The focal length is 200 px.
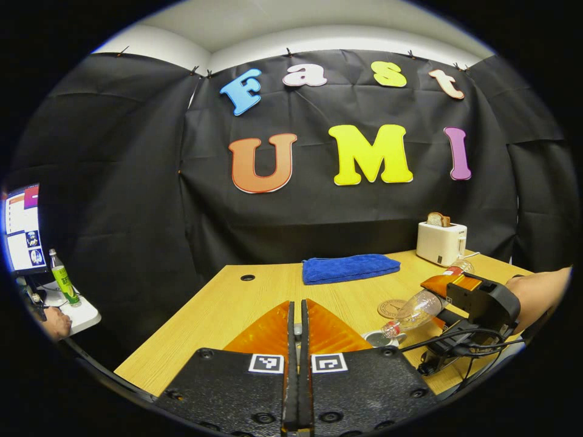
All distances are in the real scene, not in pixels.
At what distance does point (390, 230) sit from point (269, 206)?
509 millimetres

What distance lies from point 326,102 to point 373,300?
90.7cm

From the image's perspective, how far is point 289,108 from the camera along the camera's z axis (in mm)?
786

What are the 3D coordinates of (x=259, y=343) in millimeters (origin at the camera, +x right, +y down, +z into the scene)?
(-18, 76, 83)

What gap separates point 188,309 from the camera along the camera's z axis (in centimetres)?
42.0

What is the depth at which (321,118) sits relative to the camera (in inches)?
29.47

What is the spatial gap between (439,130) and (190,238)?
1325mm

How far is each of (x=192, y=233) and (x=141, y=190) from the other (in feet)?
1.115

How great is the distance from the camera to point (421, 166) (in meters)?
0.664

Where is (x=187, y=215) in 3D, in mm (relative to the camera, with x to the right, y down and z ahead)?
(-492, -16, 829)

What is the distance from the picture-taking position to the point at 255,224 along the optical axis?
2.615ft

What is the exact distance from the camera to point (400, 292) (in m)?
0.436

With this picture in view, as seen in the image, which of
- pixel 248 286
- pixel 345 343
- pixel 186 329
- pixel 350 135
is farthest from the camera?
pixel 350 135

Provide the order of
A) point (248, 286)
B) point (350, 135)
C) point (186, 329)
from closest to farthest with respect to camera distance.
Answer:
point (186, 329) < point (248, 286) < point (350, 135)

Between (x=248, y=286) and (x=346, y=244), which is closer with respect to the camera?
(x=248, y=286)

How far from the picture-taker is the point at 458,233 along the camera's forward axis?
47.4 cm

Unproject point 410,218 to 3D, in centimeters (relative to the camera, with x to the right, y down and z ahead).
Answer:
(49.0, 0.0, 69.6)

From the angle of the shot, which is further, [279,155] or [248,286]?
[279,155]

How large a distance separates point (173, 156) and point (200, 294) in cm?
72.0

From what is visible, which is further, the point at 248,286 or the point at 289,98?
the point at 289,98

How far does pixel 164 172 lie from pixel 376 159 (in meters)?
0.939

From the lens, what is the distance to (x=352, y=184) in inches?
29.20

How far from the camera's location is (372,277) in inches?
22.21
